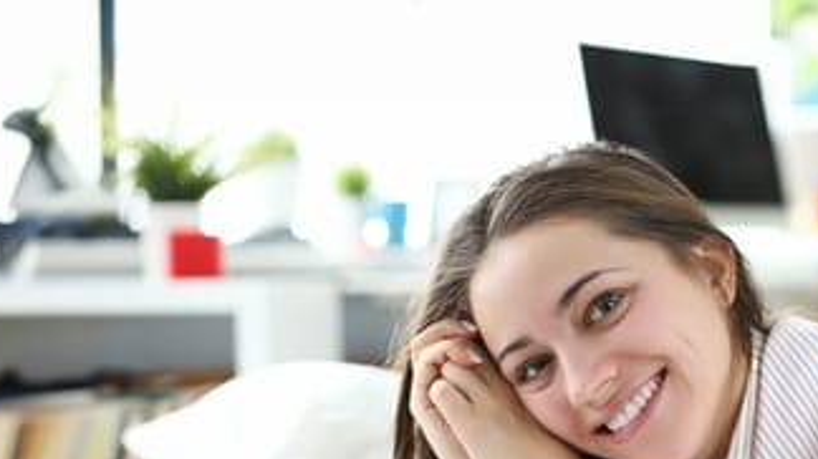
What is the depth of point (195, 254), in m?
2.328
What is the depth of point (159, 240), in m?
2.430
